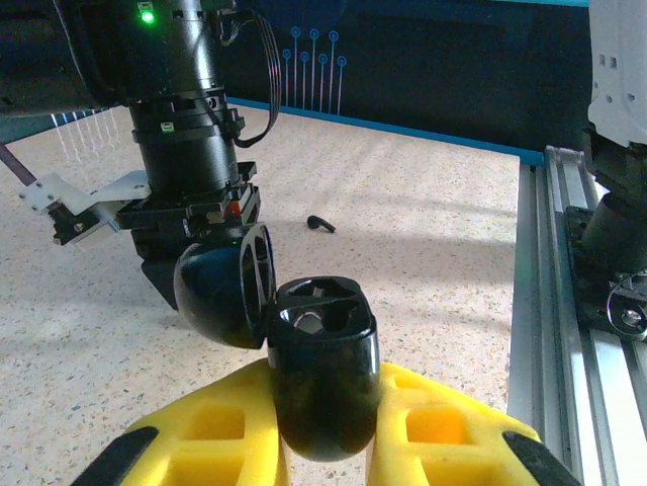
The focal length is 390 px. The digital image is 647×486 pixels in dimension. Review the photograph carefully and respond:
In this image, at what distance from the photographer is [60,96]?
20.7cm

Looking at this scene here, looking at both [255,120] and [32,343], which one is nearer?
[32,343]

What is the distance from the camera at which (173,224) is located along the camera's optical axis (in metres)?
0.218

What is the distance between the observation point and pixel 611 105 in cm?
28.8

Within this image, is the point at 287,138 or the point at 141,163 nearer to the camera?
the point at 141,163

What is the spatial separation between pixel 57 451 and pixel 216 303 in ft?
0.791

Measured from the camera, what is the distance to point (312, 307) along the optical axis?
80 mm

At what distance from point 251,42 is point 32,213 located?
1.660 ft

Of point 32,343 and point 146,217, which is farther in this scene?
point 32,343

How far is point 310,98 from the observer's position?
757 mm

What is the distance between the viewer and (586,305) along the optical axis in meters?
0.328

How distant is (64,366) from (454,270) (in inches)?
12.87

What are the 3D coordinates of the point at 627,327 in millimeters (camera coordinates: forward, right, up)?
(308, 241, -67)

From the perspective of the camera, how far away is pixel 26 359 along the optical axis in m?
0.276

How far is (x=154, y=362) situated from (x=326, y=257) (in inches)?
6.95

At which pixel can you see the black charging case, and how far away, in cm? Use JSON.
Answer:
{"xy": [321, 365], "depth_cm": 6.2}

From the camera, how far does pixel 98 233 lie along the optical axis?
0.252m

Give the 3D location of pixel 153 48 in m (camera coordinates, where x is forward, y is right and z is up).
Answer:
(0.199, -0.087, 0.099)
